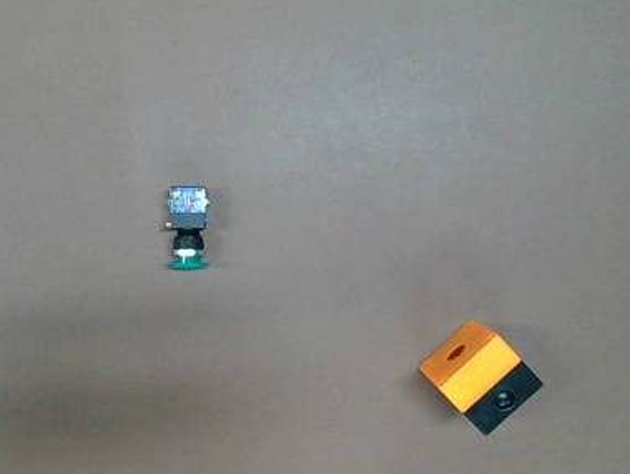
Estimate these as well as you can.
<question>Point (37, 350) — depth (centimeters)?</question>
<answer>61.7</answer>
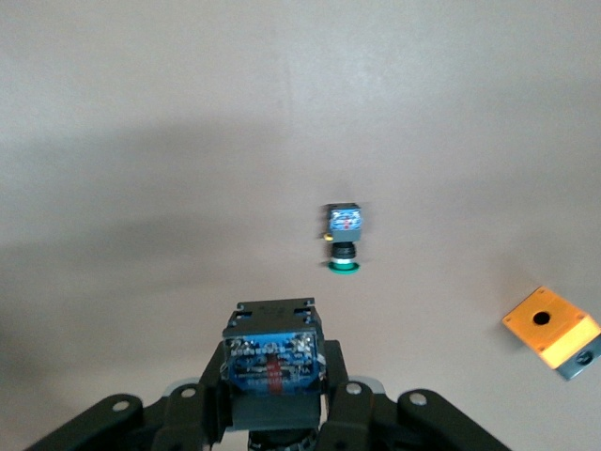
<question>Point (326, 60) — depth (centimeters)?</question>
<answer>37.1</answer>
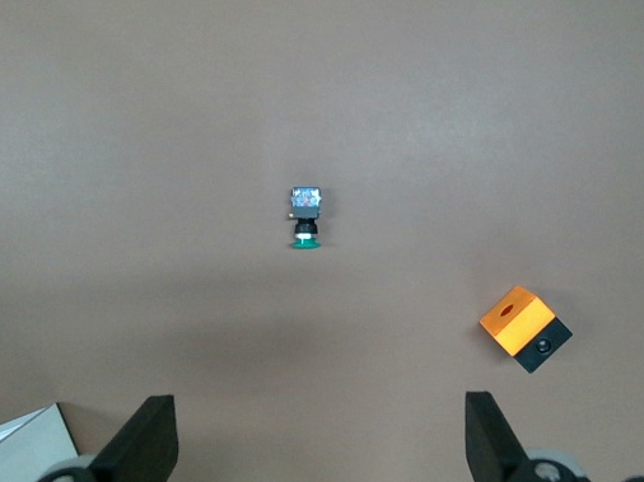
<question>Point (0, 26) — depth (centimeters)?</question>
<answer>65.1</answer>
